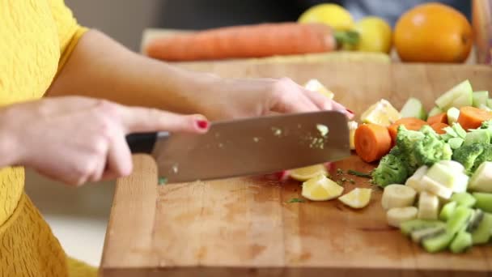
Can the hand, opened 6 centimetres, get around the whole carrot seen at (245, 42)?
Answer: yes
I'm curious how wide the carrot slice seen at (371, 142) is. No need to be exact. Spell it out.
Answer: three centimetres
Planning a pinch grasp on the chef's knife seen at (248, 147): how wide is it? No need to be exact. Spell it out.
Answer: five centimetres
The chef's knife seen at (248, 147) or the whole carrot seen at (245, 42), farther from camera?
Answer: the whole carrot
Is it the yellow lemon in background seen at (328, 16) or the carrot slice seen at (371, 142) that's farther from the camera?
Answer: the yellow lemon in background
